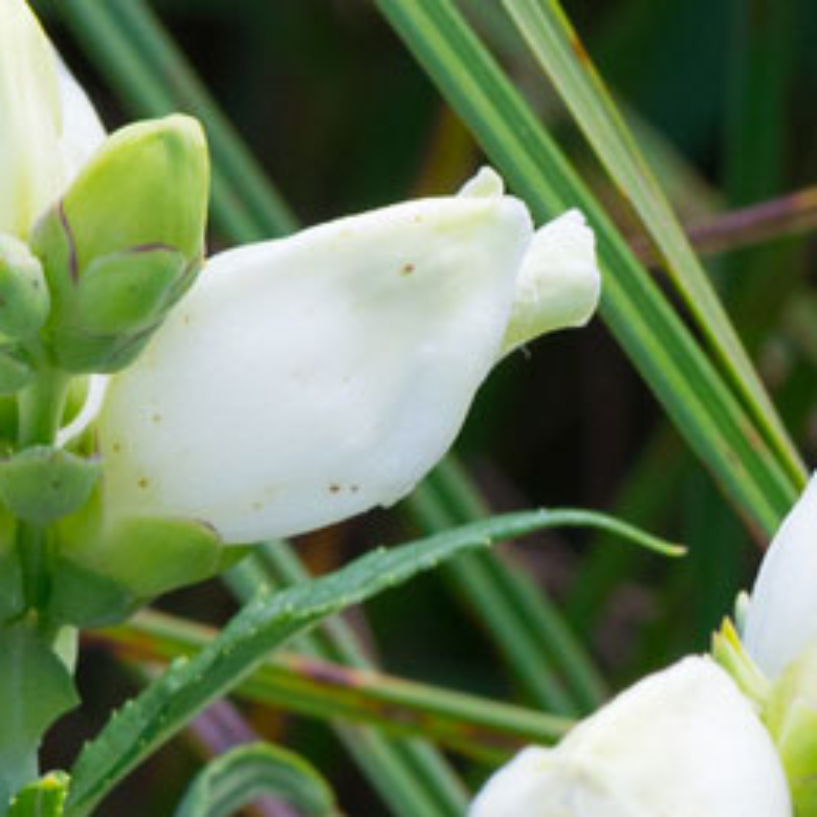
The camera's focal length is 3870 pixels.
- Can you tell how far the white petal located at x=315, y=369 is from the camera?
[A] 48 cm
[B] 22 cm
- [B] 22 cm
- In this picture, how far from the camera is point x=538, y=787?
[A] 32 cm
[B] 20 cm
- [B] 20 cm
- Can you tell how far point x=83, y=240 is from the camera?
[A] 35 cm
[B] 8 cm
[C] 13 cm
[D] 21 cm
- [D] 21 cm
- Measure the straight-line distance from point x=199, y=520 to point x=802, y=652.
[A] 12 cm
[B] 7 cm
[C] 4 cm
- [C] 4 cm
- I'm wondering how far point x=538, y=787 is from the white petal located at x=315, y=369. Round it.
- 3 cm
